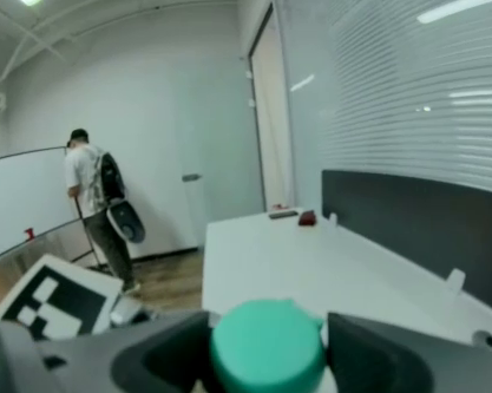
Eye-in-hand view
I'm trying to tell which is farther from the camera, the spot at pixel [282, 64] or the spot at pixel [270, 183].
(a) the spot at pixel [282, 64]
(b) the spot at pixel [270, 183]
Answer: b
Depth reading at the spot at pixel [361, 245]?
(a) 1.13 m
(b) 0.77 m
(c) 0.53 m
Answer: c
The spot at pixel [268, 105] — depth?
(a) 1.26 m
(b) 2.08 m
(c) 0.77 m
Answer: b
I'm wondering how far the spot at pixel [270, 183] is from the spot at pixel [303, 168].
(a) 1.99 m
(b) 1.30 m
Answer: b
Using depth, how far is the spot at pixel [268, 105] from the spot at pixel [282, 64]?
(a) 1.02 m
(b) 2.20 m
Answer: a
